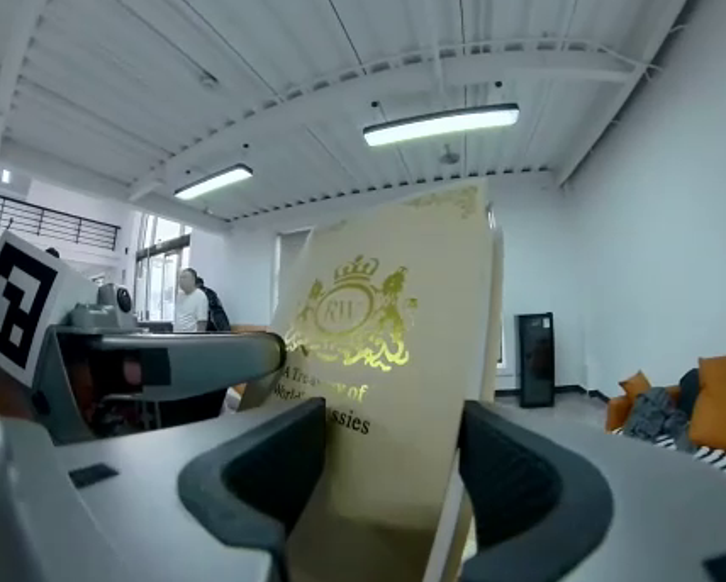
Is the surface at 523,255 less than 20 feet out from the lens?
Yes
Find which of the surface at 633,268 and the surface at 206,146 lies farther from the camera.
The surface at 206,146
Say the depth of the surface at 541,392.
7.2 feet
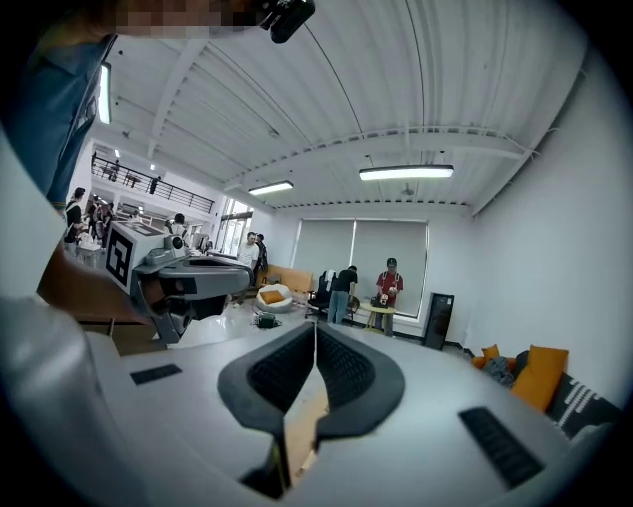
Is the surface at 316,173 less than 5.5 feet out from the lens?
No
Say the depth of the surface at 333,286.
9.6 feet
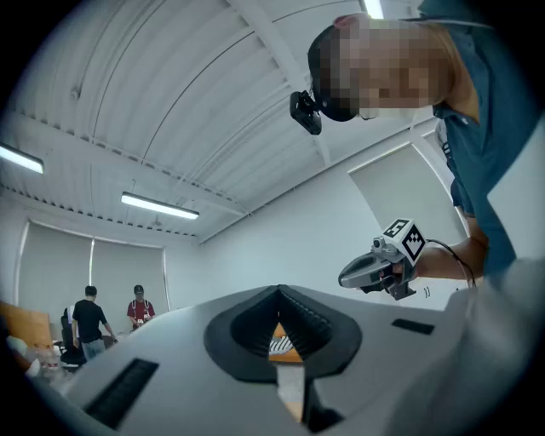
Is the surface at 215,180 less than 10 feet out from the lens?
Yes
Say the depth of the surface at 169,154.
3.7 feet
